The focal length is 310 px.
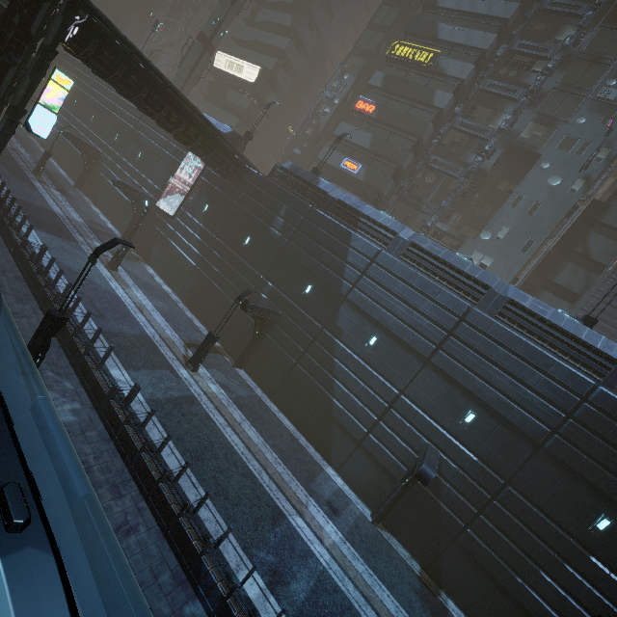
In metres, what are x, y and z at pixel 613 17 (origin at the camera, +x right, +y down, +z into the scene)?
(27.74, -26.43, 28.05)

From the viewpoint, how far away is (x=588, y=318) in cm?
1616

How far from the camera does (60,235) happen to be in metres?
21.5

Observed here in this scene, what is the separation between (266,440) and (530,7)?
41.7 meters

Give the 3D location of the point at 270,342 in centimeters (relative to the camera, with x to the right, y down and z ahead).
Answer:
(-257, 231, 2084)

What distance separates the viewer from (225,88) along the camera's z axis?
147 feet

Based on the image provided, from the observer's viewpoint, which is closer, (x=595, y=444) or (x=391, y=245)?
(x=595, y=444)

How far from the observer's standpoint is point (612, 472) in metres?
12.9

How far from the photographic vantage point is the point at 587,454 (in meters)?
13.3

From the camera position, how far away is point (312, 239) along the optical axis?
21.0m

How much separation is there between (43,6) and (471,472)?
91.9ft

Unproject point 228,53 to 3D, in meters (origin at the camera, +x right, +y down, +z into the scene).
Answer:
(-11.55, -37.04, 44.81)

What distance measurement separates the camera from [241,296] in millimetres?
16828

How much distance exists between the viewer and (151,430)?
1197 cm

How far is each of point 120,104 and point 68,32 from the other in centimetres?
2418

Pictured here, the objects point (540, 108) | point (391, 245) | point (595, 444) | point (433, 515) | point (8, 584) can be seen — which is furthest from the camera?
point (540, 108)

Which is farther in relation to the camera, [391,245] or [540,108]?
[540,108]

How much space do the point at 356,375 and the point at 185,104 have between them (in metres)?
19.0

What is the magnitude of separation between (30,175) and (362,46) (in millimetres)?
36967

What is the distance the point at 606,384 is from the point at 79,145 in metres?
46.0

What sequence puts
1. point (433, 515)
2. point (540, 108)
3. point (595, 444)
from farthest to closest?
point (540, 108), point (433, 515), point (595, 444)

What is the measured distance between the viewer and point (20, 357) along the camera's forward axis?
10.5 m

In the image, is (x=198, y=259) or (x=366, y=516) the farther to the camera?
(x=198, y=259)
